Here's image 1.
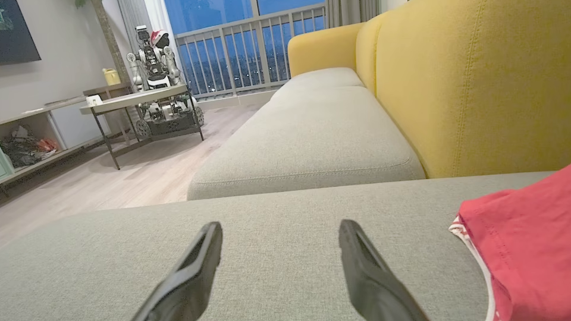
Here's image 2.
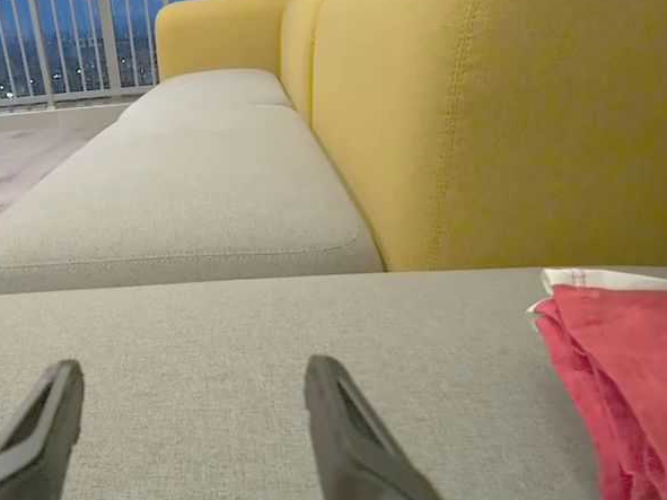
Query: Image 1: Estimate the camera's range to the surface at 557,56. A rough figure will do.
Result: approximately 0.5 m
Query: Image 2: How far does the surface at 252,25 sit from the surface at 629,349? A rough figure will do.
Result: approximately 2.7 m
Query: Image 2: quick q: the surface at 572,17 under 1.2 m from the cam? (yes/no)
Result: yes
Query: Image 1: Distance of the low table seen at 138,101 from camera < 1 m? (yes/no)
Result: no
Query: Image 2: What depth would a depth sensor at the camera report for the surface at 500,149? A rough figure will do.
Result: approximately 0.6 m
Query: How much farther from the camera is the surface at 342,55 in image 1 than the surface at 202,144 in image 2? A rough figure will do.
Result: 1.7 m
